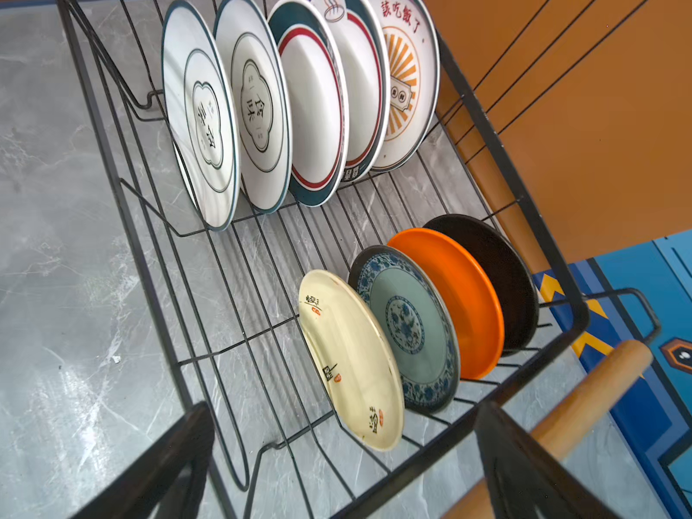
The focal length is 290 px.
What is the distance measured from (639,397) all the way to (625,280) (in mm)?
169

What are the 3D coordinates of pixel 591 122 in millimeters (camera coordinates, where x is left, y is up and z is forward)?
(-285, 149, 330)

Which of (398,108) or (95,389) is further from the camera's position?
(398,108)

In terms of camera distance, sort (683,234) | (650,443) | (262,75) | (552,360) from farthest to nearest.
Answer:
(650,443) → (683,234) → (262,75) → (552,360)

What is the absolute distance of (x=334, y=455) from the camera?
31.4 cm

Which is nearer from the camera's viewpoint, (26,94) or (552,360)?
(552,360)

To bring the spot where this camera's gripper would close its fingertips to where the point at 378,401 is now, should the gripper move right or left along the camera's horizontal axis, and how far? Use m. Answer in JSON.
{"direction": "right", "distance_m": 0.028}

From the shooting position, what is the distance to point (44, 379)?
0.27 m

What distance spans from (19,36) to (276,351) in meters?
0.45

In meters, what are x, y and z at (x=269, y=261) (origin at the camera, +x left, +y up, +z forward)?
(0.090, -0.002, 0.346)

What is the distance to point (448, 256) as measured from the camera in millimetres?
258

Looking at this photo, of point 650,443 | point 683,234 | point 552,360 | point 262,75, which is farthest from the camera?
point 650,443

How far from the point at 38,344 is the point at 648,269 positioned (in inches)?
25.37

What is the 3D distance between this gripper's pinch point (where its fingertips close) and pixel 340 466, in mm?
268

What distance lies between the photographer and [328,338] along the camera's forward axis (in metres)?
0.31

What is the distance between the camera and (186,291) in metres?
0.31

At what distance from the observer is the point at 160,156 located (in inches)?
13.44

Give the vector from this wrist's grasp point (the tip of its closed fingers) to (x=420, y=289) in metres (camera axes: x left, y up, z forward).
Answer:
(-0.064, 0.024, 0.155)

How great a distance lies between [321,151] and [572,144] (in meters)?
0.31

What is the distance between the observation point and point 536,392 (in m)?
0.40

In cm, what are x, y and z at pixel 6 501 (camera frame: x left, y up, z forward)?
(27.3, -18.3, 24.3)

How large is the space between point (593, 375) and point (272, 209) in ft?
0.93

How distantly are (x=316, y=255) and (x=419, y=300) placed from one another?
153 millimetres

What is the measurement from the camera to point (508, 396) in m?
0.21

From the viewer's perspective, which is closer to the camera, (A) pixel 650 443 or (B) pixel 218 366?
(B) pixel 218 366

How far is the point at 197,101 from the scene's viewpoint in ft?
0.92

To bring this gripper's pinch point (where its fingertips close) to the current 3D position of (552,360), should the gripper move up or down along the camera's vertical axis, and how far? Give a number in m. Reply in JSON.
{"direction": "down", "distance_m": 0.026}
